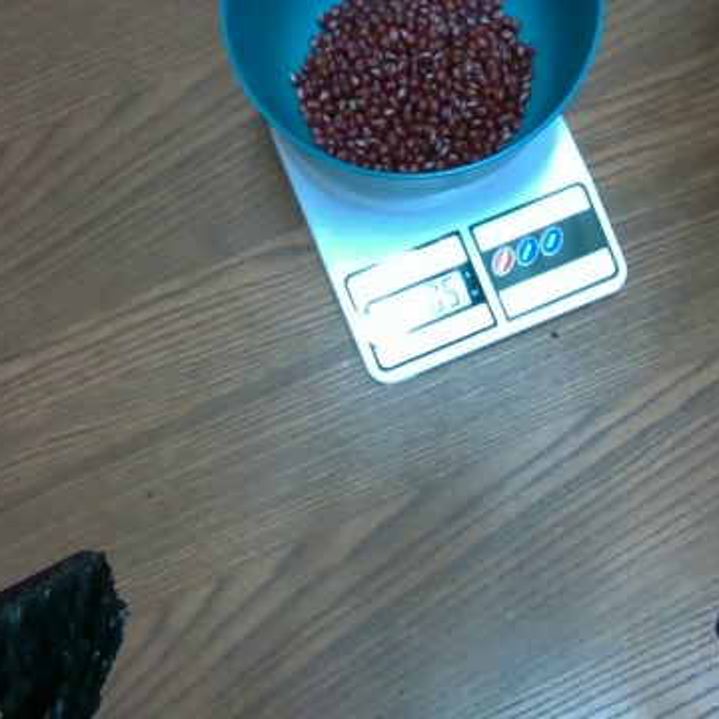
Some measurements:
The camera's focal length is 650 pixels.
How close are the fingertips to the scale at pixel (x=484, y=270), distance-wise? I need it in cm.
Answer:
About 27.2 centimeters.
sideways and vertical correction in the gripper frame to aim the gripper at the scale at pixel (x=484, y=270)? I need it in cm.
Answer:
Right 2.6 centimeters and down 3.9 centimeters.
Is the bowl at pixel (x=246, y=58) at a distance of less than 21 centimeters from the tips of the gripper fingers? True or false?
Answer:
false
